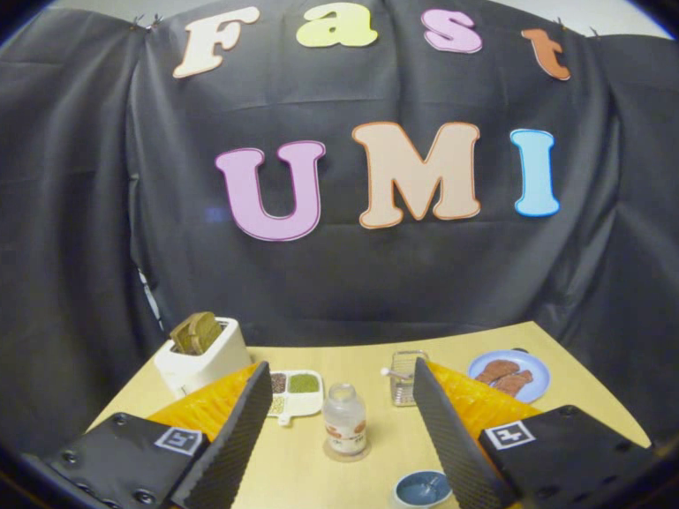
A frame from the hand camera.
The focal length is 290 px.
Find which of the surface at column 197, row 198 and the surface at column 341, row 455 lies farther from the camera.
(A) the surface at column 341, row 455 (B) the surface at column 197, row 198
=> B
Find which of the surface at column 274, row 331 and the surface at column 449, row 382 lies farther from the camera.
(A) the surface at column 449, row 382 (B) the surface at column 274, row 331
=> B
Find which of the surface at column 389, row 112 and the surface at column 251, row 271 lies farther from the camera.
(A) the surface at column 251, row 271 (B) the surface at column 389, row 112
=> A
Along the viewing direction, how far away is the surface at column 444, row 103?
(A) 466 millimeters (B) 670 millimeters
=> B
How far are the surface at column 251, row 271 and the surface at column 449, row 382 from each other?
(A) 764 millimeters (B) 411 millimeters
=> A
